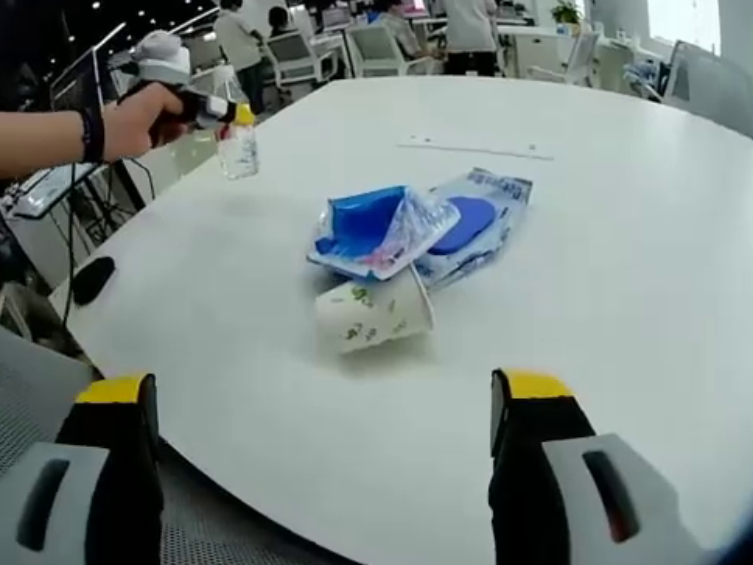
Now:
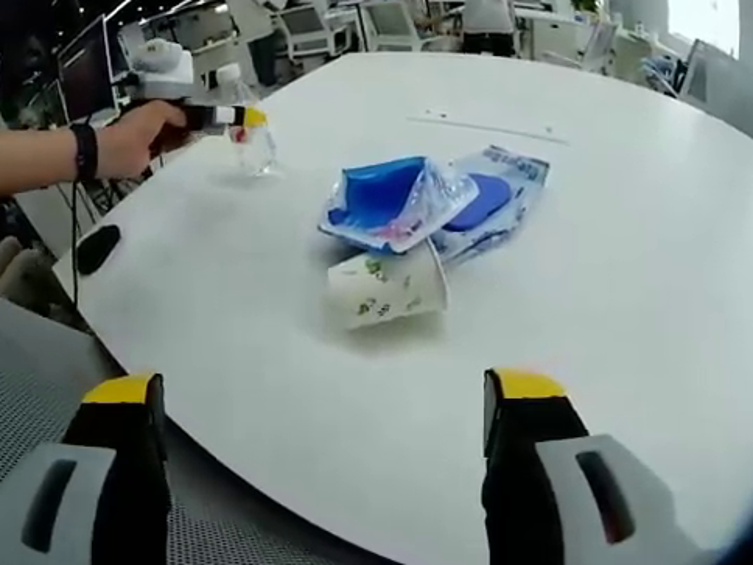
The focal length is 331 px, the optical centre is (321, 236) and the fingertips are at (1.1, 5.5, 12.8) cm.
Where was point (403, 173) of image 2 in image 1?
[385, 202]
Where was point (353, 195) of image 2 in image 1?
[340, 224]
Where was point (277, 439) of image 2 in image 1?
[273, 461]
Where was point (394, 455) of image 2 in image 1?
[389, 471]
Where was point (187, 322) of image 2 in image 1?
[182, 350]
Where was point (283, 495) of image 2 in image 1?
[280, 515]
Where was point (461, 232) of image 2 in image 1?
[445, 255]
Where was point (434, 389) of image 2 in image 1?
[426, 407]
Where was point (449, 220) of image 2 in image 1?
[432, 245]
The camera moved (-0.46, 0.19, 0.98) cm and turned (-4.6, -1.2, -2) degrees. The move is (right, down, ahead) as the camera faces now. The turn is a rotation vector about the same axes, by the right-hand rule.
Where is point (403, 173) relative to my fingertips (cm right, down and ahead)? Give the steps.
Same point in image 1: (385, 202)
Lens distortion: small
With the camera's turn undone = (385, 202) rotated by (4.6, 1.2, 2) degrees = (395, 177)
Shift in x = 395 - 403 = -8 px, too small to triangulate
Estimated depth: about 24.3 cm
Right of the camera: about 6.3 cm
Down from the camera: about -4.8 cm
From the fingertips = (right, down, depth) - fingertips = (6.3, -4.8, 24.3) - (1.1, 5.5, 12.8) = (5.2, -10.3, 11.5) cm
Is that point where the fingertips would close? no
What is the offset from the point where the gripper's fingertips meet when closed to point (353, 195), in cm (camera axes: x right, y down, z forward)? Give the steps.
Same point in image 1: (340, 224)
Lens distortion: small
With the camera's turn undone = (340, 224) rotated by (4.6, 1.2, 2) degrees = (348, 198)
Shift in x = 348 - 353 = -5 px, too small to triangulate
Estimated depth: about 31.1 cm
Right of the camera = (x - centre x) * depth / focal length = (353 - 321) * 31.1 / 331 = 3.0 cm
Down from the camera = (y - centre y) * depth / focal length = (195 - 236) * 31.1 / 331 = -3.9 cm
From the fingertips = (right, down, depth) - fingertips = (3.0, -3.9, 31.1) - (1.1, 5.5, 12.8) = (1.9, -9.4, 18.3) cm
Is that point where the fingertips would close? no
